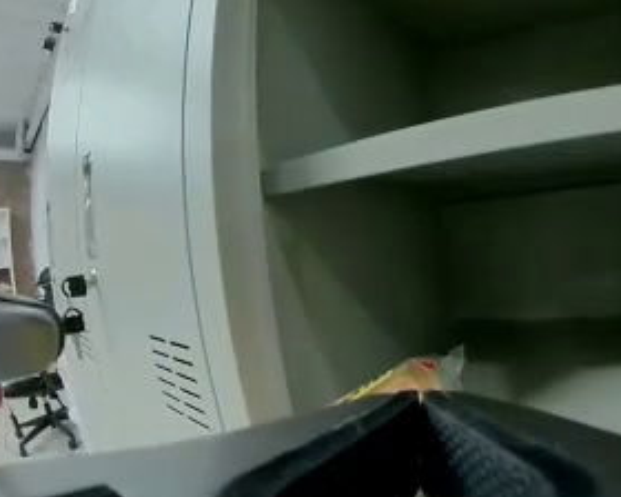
Point to a shelf, then give the depth in inches.
column 540, row 134, 4.5 inches
